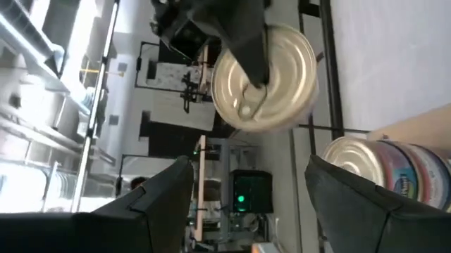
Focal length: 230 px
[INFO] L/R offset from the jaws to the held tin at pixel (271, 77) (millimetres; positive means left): -24
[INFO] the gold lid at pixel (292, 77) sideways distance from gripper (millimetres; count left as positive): -39
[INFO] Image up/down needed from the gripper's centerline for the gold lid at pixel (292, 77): up
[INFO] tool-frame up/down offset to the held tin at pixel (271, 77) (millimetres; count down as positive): -32
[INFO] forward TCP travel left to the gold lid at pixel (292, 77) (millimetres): 78
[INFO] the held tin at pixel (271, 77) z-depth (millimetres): 179
